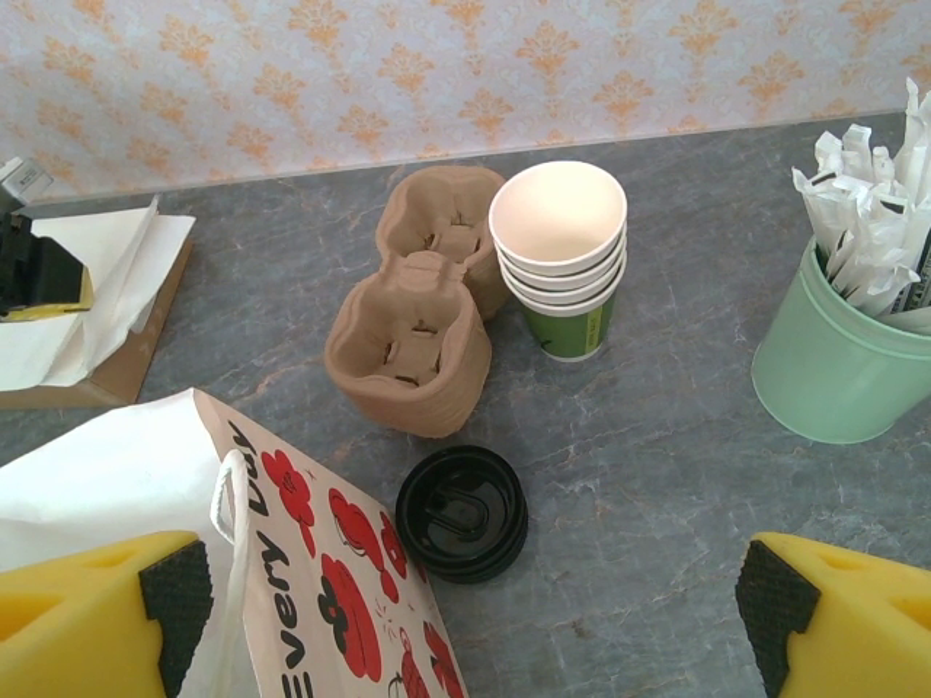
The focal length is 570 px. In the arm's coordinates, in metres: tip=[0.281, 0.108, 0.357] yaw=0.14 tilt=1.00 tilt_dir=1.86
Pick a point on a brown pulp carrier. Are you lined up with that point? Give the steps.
Brown pulp carrier: at (424, 311)
Going straight down, the gripper lands at: (584, 648)
Error right in the picture ~ -0.095 m
Error up in the picture ~ 0.228 m
Picture right, in the arm's axes = (cos(yaw), sin(yaw)) = (cos(0.14), sin(0.14)) = (0.990, 0.140)
Picture up, in the arm's axes = (-sin(yaw), cos(yaw)) = (-0.140, 0.990)
Move = error right * picture right + error up * picture up = -0.095 * (0.990, 0.140) + 0.228 * (-0.140, 0.990) = (-0.126, 0.212) m
Target = tip + move = (0.281, 0.108) + (-0.126, 0.212) = (0.155, 0.320) m
Distance to move = sqrt((-0.126)**2 + 0.212**2) = 0.247 m
Lined up (within 0.02 m)? 0.247 >= 0.02, so no
